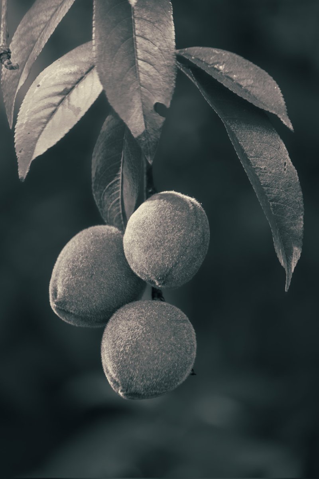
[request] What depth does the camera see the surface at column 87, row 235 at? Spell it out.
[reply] Thirty-four centimetres.
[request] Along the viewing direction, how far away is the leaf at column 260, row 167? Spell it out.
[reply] Thirty-one centimetres.
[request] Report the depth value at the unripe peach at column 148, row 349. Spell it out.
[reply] Thirty-one centimetres.
